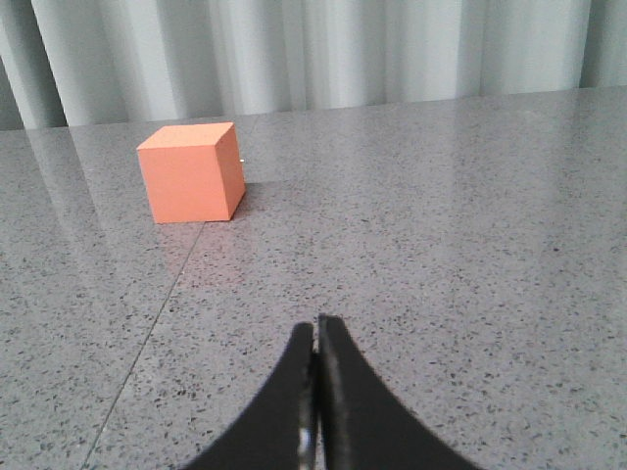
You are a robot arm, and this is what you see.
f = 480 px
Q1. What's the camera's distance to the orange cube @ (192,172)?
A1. 14.3in

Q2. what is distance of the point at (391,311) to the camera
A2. 10.3in

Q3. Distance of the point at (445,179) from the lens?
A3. 16.5in

